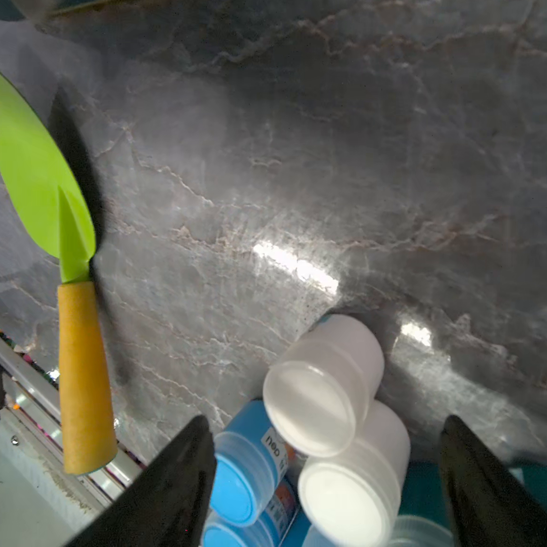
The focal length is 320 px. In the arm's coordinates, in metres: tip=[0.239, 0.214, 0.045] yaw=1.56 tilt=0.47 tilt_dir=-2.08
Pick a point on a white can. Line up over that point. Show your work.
White can: at (321, 384)
Where the gripper would land: (328, 428)
Gap right in the image ~ -0.003 m
Gap up in the image ~ 0.014 m
Image right, in the arm's axes = (cos(yaw), sin(yaw)) = (cos(1.56), sin(1.56)) = (0.011, 1.000)
Image up, in the arm's axes = (-sin(yaw), cos(yaw)) = (-1.000, 0.011)
Move = gap right * image right + gap up * image up = -0.003 * (0.011, 1.000) + 0.014 * (-1.000, 0.011) = (-0.014, -0.003) m
Target = tip + move = (0.239, 0.214) + (-0.014, -0.003) = (0.225, 0.211) m
Length of the move = sqrt((-0.014)**2 + (-0.003)**2) = 0.014 m
Lined up already (within 0.02 m)? 0.014 < 0.02, so yes
